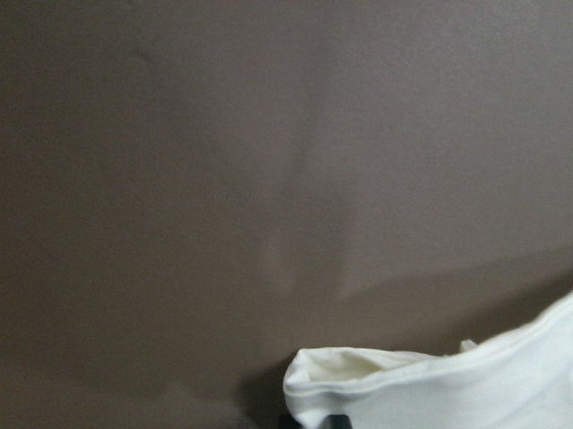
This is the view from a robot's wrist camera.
**Question:** Looking at this photo, what's the depth of the spot at pixel [145, 337], in mm? No need to be exact. Say it as you would aloud.
**Answer:** one hundred forty millimetres

**Question:** Please tell me the depth of the spot at pixel [312, 79] as seen from the camera. Use mm. No need to be exact. Say it as you would aloud.
**Answer:** one hundred forty-two millimetres

**Question:** How far into the scene is the spot at pixel [66, 32], counting from the camera, in mm? No need to be exact. Say it as you would aloud.
**Answer:** one hundred twenty-two millimetres

**Question:** Depth estimate for the spot at pixel [47, 407], please. Use mm. No need to be exact. Say it as you would aloud.
**Answer:** one hundred thirty-four millimetres

**Question:** From the camera, how far is the spot at pixel [111, 96], in mm? No need to be exact. Say it as you would aloud.
**Answer:** one hundred twenty-seven millimetres

**Question:** camera to the spot at pixel [198, 83] distance pls
Use mm. No need to be exact. Say it as you would aloud.
**Answer:** one hundred thirty-three millimetres

